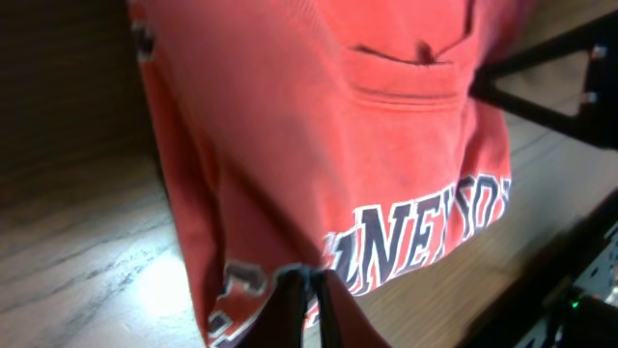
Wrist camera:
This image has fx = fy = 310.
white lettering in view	Yes
